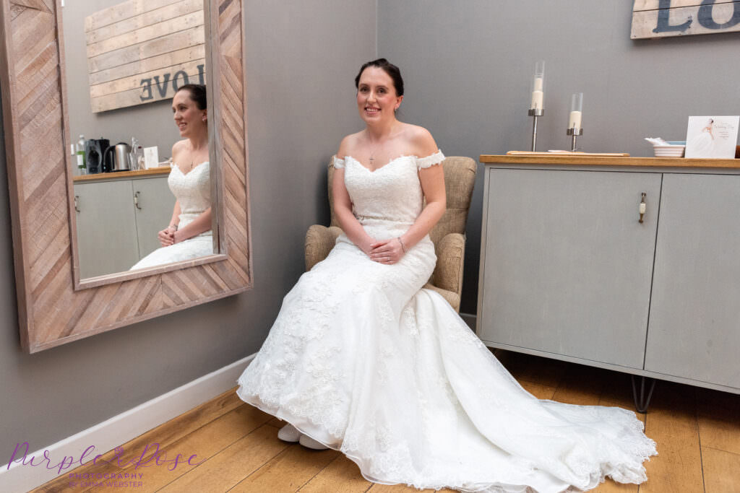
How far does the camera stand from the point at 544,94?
97.7 inches

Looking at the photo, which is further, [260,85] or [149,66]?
[260,85]

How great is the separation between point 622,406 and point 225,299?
168cm

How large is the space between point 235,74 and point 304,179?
0.63 m

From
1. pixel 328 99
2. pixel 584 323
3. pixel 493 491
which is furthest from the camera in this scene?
pixel 328 99

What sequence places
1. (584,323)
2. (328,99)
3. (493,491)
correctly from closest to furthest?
(493,491)
(584,323)
(328,99)

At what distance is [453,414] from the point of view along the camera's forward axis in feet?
5.73

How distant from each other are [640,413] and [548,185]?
0.98m

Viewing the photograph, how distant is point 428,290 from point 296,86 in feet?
3.66

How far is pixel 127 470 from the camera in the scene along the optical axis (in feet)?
5.20

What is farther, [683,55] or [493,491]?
[683,55]

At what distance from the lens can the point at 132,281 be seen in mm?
1646

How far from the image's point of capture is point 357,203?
6.88ft

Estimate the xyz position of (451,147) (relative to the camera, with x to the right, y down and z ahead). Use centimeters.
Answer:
(44, -53, 276)

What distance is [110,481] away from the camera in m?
1.53

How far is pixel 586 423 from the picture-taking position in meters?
1.83

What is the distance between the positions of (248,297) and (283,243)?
0.30 m

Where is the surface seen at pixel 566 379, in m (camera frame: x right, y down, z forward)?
(0.91, 0.61, 2.36)

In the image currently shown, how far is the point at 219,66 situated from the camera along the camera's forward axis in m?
1.87

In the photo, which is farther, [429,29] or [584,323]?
[429,29]

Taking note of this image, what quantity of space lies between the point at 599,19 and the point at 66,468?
8.95 feet

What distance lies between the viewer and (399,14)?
9.28 ft

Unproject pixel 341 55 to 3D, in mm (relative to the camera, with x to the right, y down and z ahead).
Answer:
(-147, -986, 2629)
